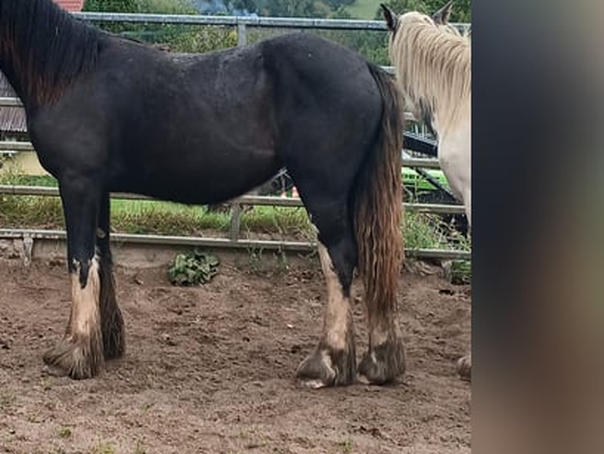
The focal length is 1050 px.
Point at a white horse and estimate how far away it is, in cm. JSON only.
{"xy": [437, 96], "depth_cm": 460.8}
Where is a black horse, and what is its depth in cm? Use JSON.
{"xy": [188, 148], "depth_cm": 462.2}
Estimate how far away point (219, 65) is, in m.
4.678
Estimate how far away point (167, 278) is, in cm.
590.5
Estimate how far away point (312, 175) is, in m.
4.499
